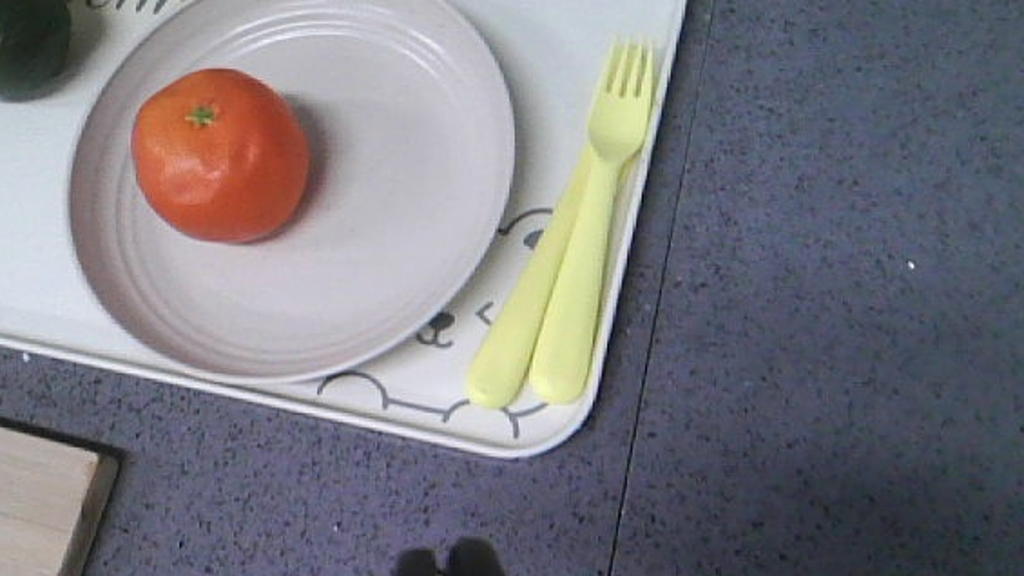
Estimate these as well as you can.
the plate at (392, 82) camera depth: 41.4 centimeters
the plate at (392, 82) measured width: 20.2 centimeters
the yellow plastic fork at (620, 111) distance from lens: 37.8 centimeters
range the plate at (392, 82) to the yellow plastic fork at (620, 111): 10.7 centimeters
